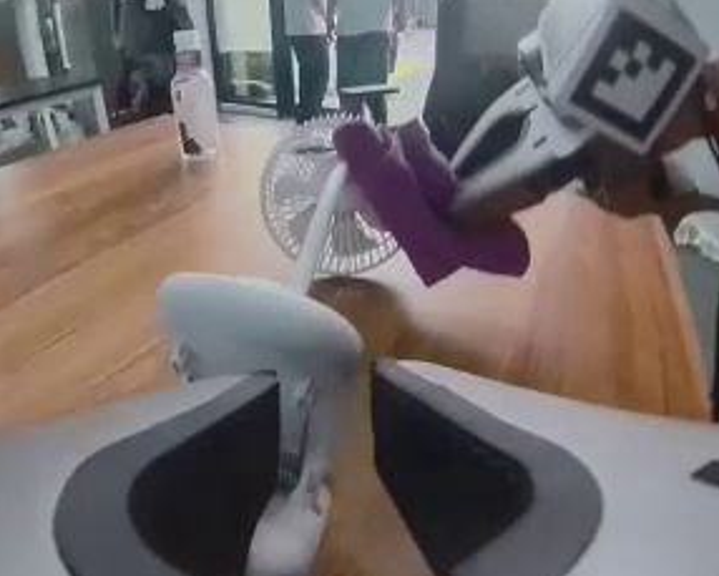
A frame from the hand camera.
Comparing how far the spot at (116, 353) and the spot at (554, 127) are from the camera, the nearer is the spot at (554, 127).
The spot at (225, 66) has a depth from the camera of 3285 millimetres.
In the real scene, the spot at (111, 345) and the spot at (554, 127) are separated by 342 millimetres, point to point.
